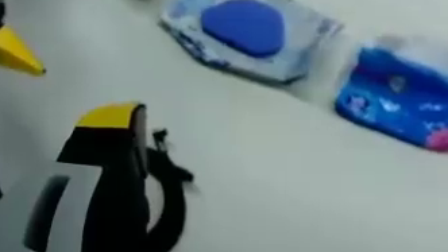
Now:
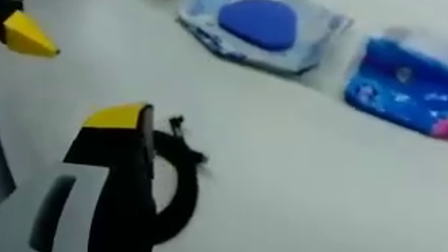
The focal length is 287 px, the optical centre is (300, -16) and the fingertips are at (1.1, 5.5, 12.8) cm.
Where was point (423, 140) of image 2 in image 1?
[417, 153]
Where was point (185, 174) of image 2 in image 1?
[171, 192]
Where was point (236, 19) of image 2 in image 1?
[220, 23]
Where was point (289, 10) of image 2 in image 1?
[275, 12]
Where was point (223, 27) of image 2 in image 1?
[206, 32]
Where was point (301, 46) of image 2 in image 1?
[289, 52]
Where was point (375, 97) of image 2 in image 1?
[367, 108]
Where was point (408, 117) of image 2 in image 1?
[401, 129]
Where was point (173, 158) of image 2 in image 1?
[158, 174]
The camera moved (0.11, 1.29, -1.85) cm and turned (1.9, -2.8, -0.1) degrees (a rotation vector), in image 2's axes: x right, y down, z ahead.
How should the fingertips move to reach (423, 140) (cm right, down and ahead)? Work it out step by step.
Match in image 1: (417, 153)
Lens distortion: too large to triangulate
Depth: about 21.3 cm
Right of the camera: about 11.0 cm
Down from the camera: about 14.1 cm
Offset = (right, down, depth) - fingertips = (11.0, 14.1, 21.3) - (1.1, 5.5, 12.8) = (9.9, 8.6, 8.5) cm
Between the fingers? no
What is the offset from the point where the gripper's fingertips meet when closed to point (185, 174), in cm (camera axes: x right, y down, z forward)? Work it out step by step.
Match in image 1: (171, 192)
Lens distortion: too large to triangulate
Depth: about 18.6 cm
Right of the camera: about -9.6 cm
Down from the camera: about 15.9 cm
Offset = (right, down, depth) - fingertips = (-9.6, 15.9, 18.6) - (1.1, 5.5, 12.8) = (-10.7, 10.4, 5.8) cm
Between the fingers? no
